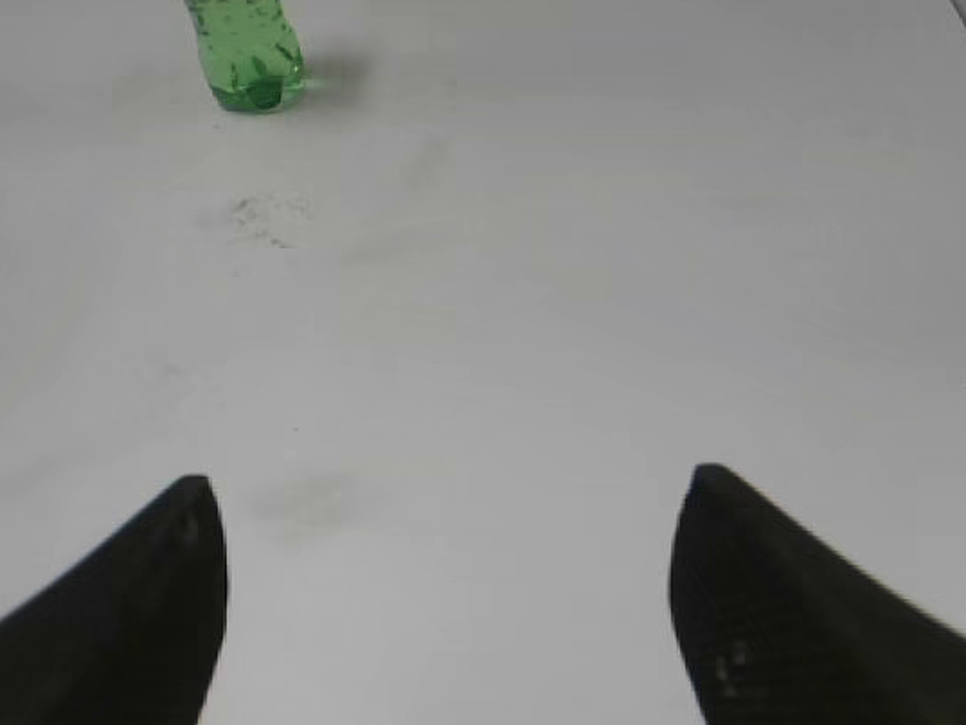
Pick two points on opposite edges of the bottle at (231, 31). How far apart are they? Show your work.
Actual span ≈ 5.1 cm
Endpoints: (199, 41), (285, 16)
Apparent span = sqrt((285 - 199)^2 + (41 - 16)^2) = 90 px
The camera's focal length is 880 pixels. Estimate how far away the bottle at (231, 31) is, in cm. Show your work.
Distance = focal length * actual span / apparent span = 880 * 5.1 / 90 = 49.9 cm
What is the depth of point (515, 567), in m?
0.354
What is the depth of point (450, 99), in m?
0.536
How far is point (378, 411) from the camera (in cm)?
40.3
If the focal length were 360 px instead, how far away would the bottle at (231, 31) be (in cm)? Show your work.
Distance = focal length * actual span / apparent span = 360 * 5.1 / 90 = 20.4 cm
